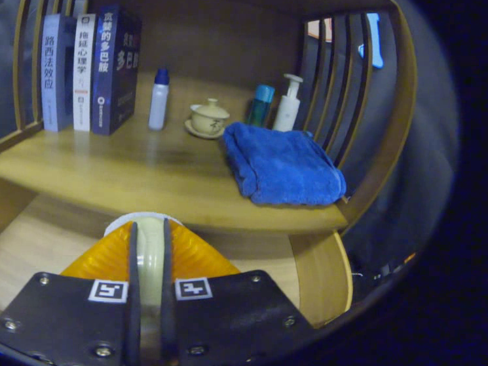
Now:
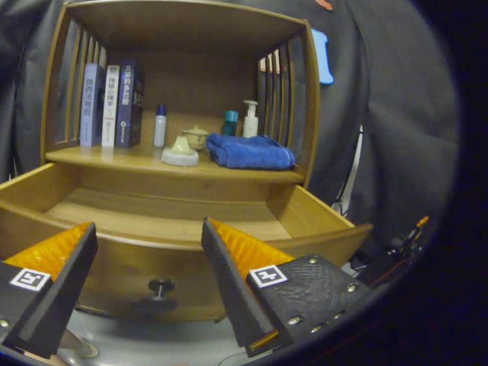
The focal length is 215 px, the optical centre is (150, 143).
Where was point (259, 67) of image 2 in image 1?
[308, 31]
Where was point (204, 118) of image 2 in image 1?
[224, 88]
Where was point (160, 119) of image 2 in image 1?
[160, 89]
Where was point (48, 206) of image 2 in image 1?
[4, 229]
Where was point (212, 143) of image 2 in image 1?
[235, 143]
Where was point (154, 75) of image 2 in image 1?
[155, 23]
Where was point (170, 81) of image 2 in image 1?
[179, 33]
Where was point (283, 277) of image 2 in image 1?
on the gripper
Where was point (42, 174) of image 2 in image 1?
out of view
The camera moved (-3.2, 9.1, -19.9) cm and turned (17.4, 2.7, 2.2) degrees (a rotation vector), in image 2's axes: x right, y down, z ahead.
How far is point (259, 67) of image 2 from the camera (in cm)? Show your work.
Same point in image 1: (308, 31)
Lens distortion: too large to triangulate
Depth by eye ≈ 63.9 cm
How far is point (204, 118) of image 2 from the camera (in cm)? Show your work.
Same point in image 1: (224, 88)
Lens distortion: too large to triangulate
Depth by eye ≈ 70.7 cm
